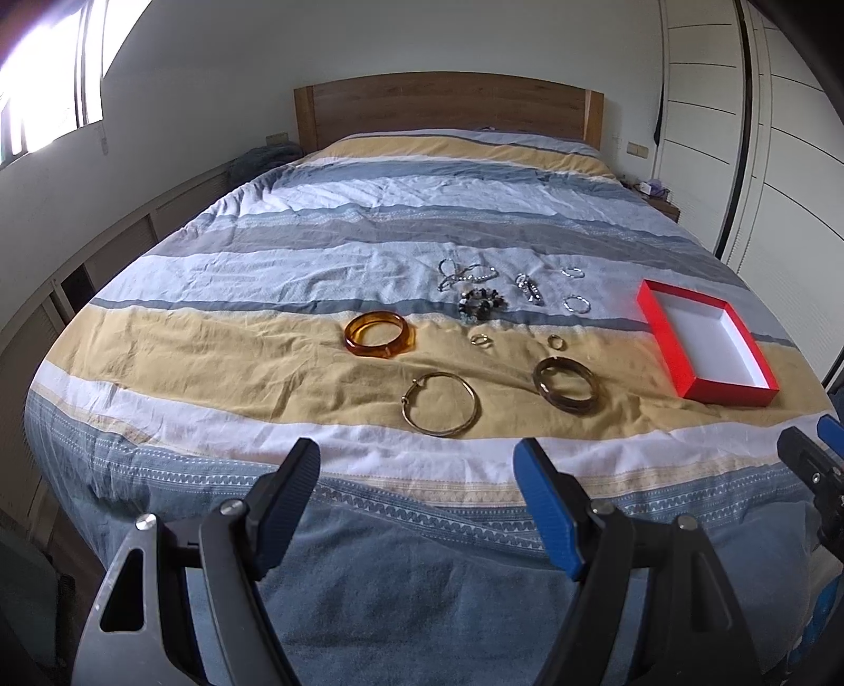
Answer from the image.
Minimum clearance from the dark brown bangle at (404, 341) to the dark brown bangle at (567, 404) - 14 cm
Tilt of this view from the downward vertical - 48°
